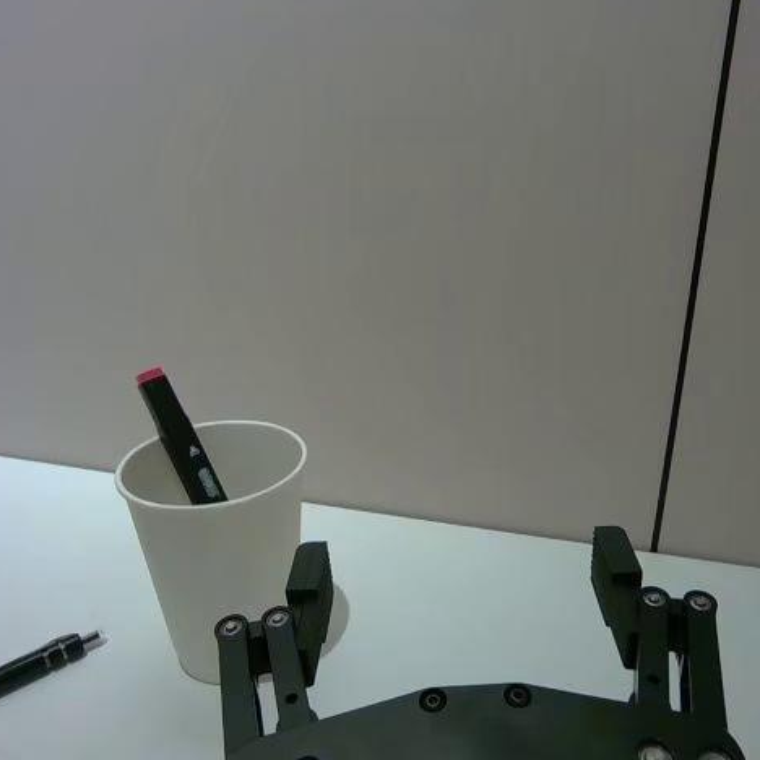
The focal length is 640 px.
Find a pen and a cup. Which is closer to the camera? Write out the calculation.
Pen: at (72, 647), depth ≈ 33.8 cm
Cup: at (216, 557), depth ≈ 28.5 cm
Depths: 28.5 < 33.8
Closer: cup
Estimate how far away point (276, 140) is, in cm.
39.6
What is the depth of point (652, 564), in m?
0.417
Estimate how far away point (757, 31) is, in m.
0.314
